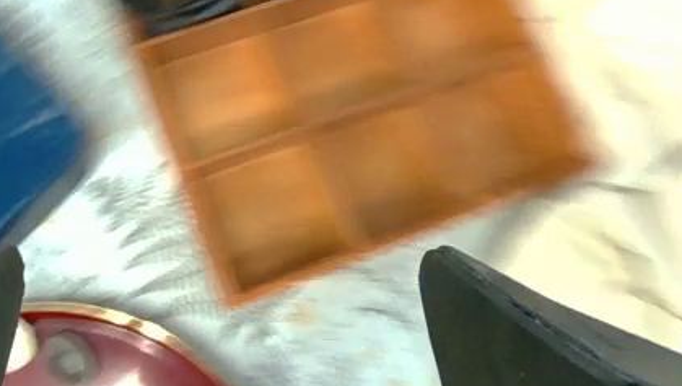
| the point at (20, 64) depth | 39 cm |
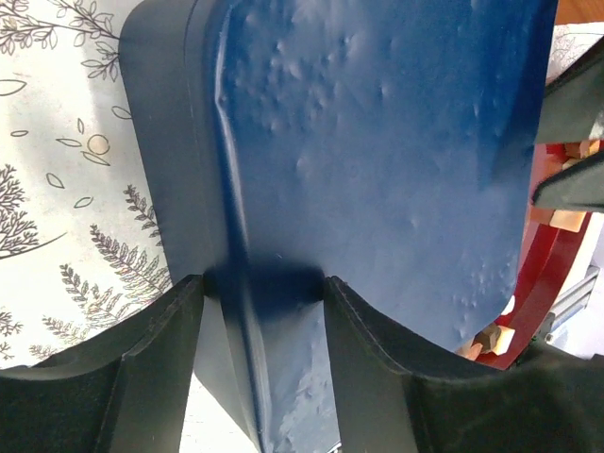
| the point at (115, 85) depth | 13 cm |
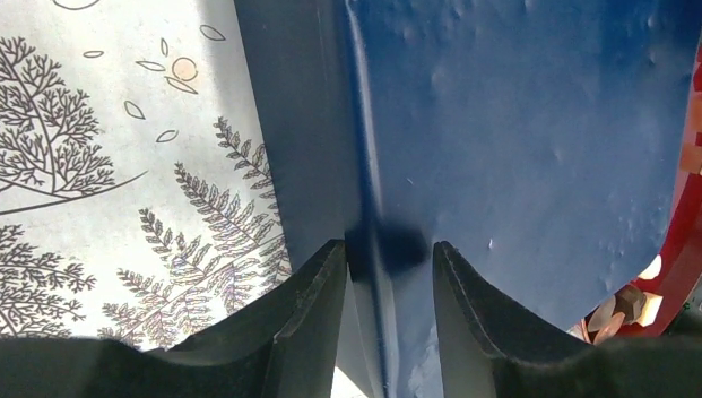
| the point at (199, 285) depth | 18 cm |
